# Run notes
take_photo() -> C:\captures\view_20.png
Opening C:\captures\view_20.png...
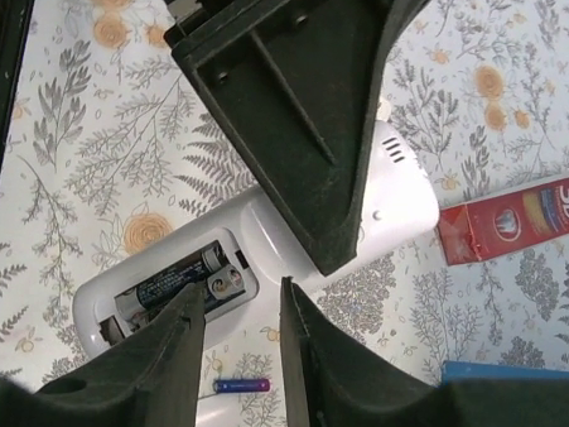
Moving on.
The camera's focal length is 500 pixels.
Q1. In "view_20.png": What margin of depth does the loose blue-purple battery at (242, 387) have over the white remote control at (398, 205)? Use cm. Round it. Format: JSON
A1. {"estimate_cm": 21}

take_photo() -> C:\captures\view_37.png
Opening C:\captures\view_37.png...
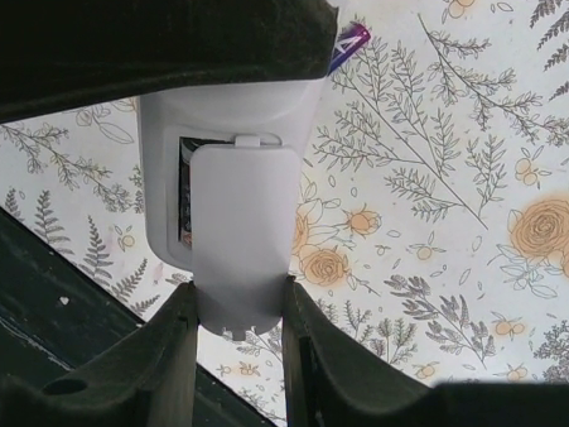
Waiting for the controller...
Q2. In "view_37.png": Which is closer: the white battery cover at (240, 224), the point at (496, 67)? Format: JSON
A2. {"estimate": "white battery cover at (240, 224)"}

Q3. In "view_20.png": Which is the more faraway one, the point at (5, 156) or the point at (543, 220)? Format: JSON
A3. {"estimate": "point at (543, 220)"}

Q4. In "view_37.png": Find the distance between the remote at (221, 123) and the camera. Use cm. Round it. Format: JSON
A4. {"estimate_cm": 12}

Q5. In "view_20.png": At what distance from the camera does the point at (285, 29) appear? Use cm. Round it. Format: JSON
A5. {"estimate_cm": 16}

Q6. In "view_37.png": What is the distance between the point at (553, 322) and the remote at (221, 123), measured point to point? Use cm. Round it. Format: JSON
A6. {"estimate_cm": 33}

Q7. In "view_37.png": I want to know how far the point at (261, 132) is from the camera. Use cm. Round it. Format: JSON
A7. {"estimate_cm": 12}

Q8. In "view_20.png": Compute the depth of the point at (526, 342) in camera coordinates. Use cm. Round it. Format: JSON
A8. {"estimate_cm": 51}

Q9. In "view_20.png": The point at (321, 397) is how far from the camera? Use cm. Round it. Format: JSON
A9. {"estimate_cm": 7}

